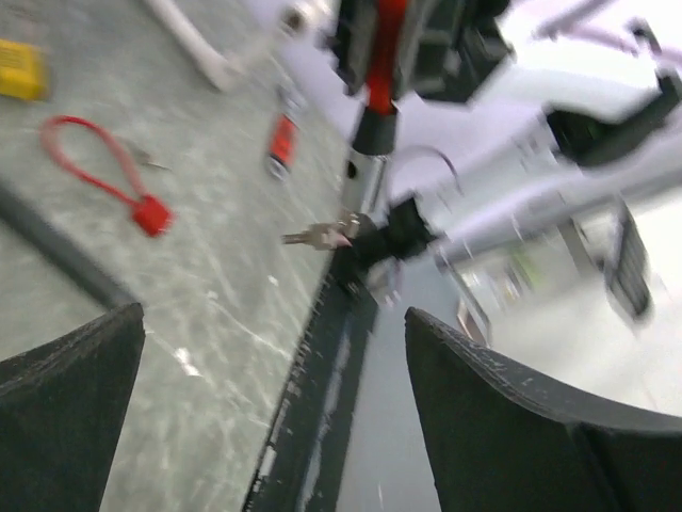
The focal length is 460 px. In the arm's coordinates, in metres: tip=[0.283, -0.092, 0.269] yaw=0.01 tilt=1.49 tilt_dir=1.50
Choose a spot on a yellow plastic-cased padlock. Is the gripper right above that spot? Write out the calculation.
Yellow plastic-cased padlock: pixel (16, 79)
Spot straight below the gripper: (2, 430)
Offset right in the picture ≈ -0.084 m, ignoring height (the point only appears right of the landing spot because of the viewpoint)
Offset up in the picture ≈ 0.259 m
Picture right, in the arm's axes = (cos(yaw), sin(yaw)) = (cos(0.01), sin(0.01)) = (1.000, 0.010)
Picture up, in the arm's axes = (-sin(yaw), cos(yaw)) = (-0.010, 1.000)
Move = offset right · picture right + offset up · picture up = -0.084 · (1.000, 0.010) + 0.259 · (-0.010, 1.000) = (-0.087, 0.258) m
New position = tip + move = (0.283, -0.092) + (-0.087, 0.258) = (0.196, 0.166) m
Distance to move = √((-0.087)² + 0.258²) = 0.272 m
Lined up (within 0.02 m)? 0.272 ≥ 0.02, so no
